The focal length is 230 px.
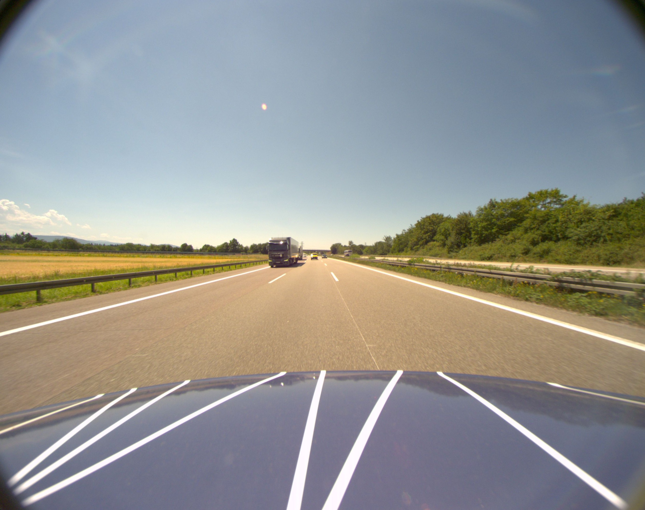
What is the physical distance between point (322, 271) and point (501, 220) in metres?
39.2

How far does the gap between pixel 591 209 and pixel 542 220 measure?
560 cm

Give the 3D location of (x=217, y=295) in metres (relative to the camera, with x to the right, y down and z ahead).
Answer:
(-4.50, 1.63, 9.61)

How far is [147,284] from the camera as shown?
1436 cm

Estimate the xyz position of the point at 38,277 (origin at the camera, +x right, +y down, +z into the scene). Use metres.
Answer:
(-20.33, 1.42, 16.15)

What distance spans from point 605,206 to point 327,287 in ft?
121

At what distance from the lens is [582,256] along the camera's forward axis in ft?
81.3

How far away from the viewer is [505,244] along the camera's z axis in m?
36.9

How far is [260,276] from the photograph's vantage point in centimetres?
1791

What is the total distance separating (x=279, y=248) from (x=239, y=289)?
19.5 metres

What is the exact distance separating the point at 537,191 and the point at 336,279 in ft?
156

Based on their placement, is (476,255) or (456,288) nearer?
(456,288)

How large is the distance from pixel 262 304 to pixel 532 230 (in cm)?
4176

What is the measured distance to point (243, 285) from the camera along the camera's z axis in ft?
41.8

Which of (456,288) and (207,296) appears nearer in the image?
(207,296)

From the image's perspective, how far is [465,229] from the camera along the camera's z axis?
4754cm

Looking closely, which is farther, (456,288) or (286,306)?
(456,288)

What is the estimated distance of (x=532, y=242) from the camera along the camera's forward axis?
105 ft

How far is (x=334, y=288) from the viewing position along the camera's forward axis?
1065 centimetres

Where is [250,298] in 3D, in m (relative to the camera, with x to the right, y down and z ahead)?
(-2.83, 1.59, 8.73)

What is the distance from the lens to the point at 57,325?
6045mm

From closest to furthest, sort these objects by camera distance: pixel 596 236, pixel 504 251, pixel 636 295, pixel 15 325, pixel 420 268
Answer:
pixel 636 295, pixel 15 325, pixel 420 268, pixel 596 236, pixel 504 251

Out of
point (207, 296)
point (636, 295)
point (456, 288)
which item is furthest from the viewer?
point (456, 288)
